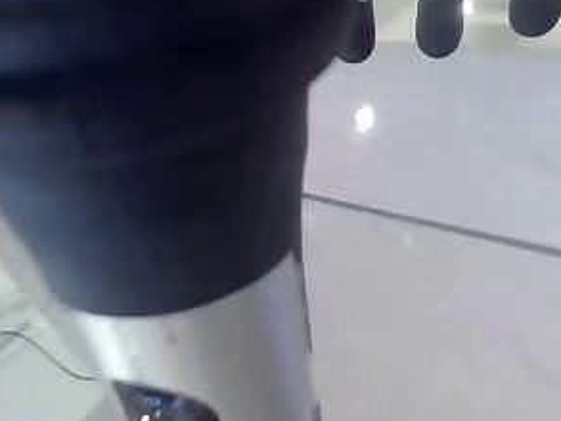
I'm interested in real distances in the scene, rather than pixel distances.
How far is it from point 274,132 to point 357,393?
69.1 centimetres

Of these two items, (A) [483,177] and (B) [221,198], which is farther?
(A) [483,177]

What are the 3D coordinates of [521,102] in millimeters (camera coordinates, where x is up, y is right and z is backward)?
(82, 182, -417)

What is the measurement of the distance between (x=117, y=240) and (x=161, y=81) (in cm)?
1.6

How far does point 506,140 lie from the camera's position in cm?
44.4

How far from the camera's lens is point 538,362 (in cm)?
50.6

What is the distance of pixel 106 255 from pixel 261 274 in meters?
0.017

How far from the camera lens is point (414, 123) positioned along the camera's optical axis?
1.628 ft

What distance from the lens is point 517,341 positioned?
1.681 ft

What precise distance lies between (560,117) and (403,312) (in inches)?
10.60

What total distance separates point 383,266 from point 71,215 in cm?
54.4

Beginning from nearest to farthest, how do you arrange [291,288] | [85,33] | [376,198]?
[85,33] < [291,288] < [376,198]

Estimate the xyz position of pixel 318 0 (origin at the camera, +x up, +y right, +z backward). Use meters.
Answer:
(0.022, 0.004, -0.060)

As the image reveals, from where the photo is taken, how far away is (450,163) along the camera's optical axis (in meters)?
0.493

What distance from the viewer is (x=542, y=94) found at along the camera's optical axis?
402 mm

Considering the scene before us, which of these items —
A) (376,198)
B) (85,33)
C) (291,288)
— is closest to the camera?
(85,33)

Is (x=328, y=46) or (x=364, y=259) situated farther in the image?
(x=364, y=259)

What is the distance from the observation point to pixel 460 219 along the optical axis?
51.9 cm

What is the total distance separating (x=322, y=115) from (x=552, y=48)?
23.6cm

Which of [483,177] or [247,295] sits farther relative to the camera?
[483,177]

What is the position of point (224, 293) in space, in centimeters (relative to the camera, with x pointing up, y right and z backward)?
(-0.9, -0.6, -6.4)

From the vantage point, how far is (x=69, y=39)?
4.9 cm

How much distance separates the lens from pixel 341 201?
599 millimetres
